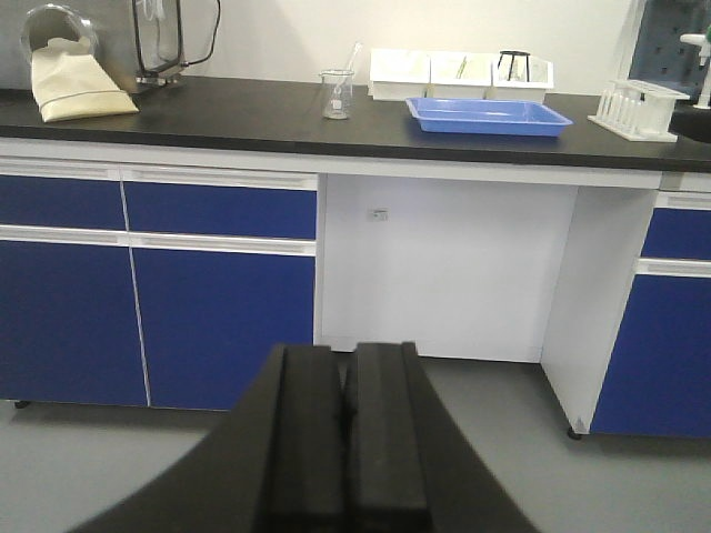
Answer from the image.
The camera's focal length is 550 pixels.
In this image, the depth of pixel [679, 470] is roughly 1.31m.
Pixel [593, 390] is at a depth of 1.28m.
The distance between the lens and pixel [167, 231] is 1.13m.
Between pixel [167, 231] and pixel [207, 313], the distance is 0.20m.
